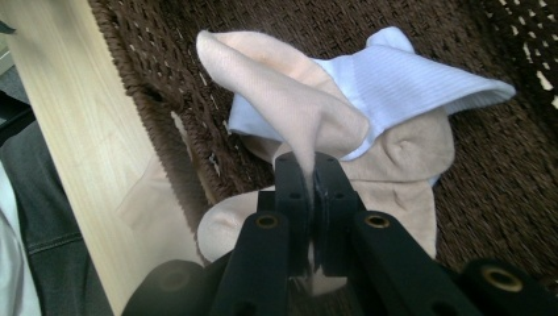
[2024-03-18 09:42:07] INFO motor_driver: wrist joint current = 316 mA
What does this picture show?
It shows a black gripper picking up pale sock-like fabric from a pile of cream and light blue items in a brown woven basket.

farther from camera: the white sock at column 407, row 79 than the spot at pixel column 94, row 174? Write 1 for yes and 0 for no.
0

Please determine how far apart the basket at column 187, row 96 and the white sock at column 407, row 79 are.
About 16.1 cm, straight-line.

is the basket at column 187, row 96 closer than 30 cm to the camera
Write 1 for yes and 0 for no.
1

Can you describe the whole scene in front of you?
My black gripper is reaching into a dark brown woven basket and holding a piece of pale, cream-coloured fabric that looks like a sock. More cream and light blue sock-like items lie in the basket. To the left there is a light wooden surface, with some dark fabric beyond it.

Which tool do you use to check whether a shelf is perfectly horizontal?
A spirit level

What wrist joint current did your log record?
The log recorded a wrist joint current of 316 mA.

For the spot at pixel column 161, row 149 and the spot at pixel column 486, row 25, whose distance to the camera is larger?
The spot at pixel column 486, row 25 is the more distant one.

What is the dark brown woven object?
A basket

